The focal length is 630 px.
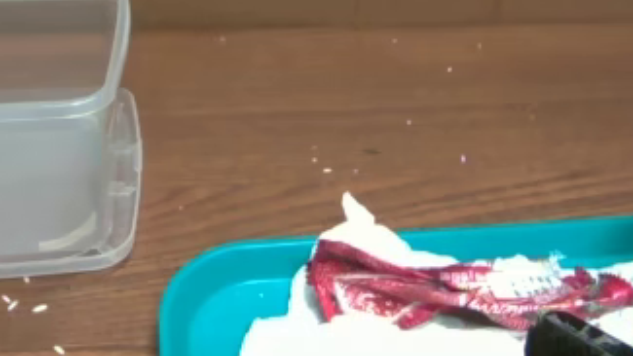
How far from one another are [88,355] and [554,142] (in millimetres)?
351

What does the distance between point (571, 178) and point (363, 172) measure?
0.455 feet

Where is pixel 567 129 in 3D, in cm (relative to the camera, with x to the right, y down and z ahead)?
(18.4, -3.8, 49.8)

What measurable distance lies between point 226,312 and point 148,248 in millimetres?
67

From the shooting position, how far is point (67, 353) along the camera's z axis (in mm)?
288

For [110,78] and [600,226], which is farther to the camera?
[600,226]

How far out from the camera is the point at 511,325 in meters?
0.293

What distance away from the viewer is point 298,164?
43.0 cm

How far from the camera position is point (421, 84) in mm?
539

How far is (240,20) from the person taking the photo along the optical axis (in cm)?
60.4

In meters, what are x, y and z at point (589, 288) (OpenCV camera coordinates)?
(0.120, 0.049, 0.309)

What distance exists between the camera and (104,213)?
329 millimetres

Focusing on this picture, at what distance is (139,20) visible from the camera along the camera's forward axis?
0.583 m

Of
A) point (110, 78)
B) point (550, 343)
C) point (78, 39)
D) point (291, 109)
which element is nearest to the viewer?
point (550, 343)

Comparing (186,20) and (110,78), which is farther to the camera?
(186,20)

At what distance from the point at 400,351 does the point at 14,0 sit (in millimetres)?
330

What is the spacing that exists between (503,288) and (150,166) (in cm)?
22.8

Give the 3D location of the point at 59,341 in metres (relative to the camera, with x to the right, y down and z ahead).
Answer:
(-0.121, 0.077, 0.292)

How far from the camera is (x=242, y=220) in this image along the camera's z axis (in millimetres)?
377

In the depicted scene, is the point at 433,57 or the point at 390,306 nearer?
the point at 390,306

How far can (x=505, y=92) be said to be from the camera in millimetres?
541

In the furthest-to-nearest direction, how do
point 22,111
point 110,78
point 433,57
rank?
point 433,57 → point 110,78 → point 22,111

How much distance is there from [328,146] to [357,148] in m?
0.020
